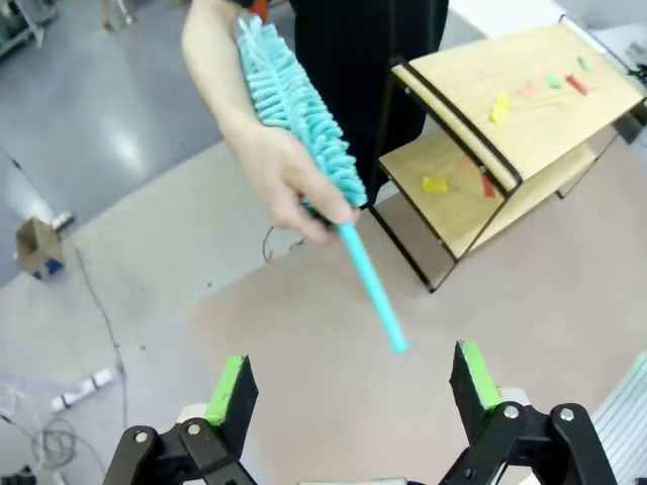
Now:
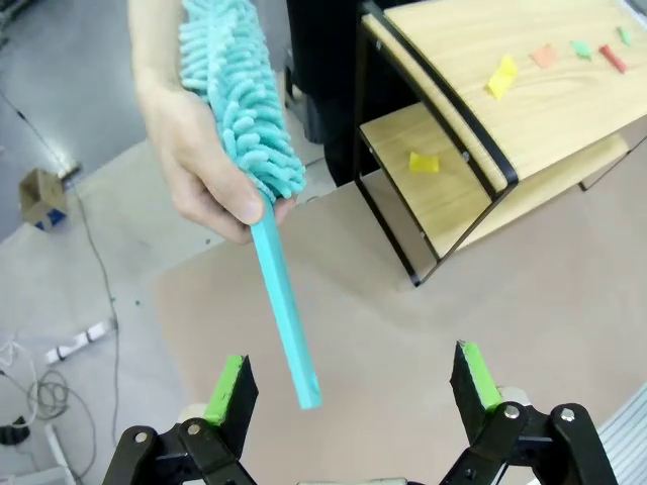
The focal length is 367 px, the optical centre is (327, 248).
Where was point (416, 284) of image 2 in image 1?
[430, 291]
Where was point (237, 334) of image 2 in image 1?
[278, 350]
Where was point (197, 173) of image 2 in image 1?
[300, 188]
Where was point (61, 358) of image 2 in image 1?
[66, 405]
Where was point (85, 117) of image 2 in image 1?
[77, 167]
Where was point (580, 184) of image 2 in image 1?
[557, 192]
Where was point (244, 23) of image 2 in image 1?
[304, 77]
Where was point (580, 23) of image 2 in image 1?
[551, 59]
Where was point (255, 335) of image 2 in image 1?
[295, 349]
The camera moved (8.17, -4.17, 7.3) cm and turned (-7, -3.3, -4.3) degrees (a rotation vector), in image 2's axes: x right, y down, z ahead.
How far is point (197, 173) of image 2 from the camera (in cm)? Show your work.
Same point in image 1: (300, 188)
Lens distortion: too large to triangulate
Depth ≈ 22.2 cm
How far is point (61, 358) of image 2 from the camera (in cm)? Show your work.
Same point in image 1: (66, 405)
Lens distortion: too large to triangulate
Depth ≈ 139.6 cm
